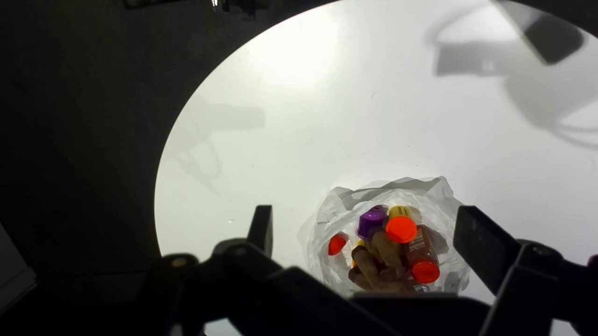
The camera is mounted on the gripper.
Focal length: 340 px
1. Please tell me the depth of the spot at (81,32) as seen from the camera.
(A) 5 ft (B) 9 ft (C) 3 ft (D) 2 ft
A
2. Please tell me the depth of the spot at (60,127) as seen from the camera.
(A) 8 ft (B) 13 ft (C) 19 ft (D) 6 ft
D
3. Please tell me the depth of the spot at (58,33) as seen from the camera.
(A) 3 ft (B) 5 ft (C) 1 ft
B
